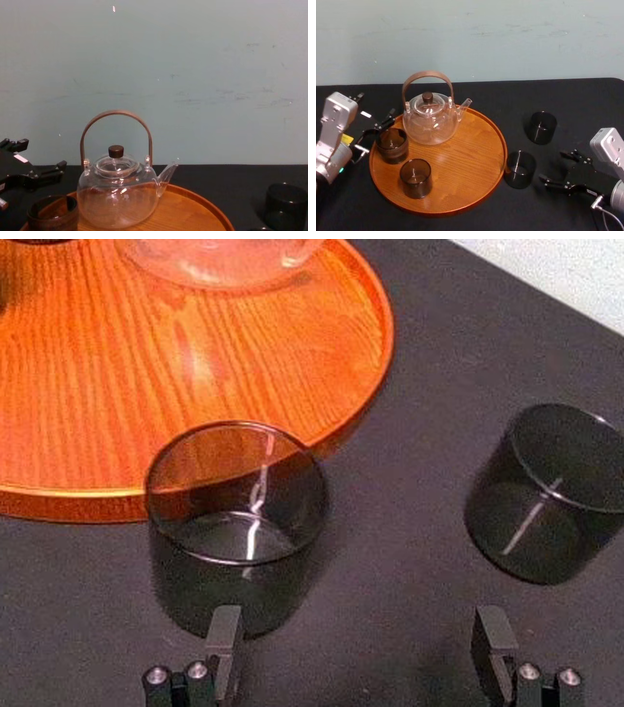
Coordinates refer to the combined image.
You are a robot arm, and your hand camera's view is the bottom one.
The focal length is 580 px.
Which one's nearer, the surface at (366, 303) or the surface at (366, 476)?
The surface at (366, 476).

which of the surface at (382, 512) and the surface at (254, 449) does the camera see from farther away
The surface at (382, 512).

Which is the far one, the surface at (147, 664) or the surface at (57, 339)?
The surface at (57, 339).

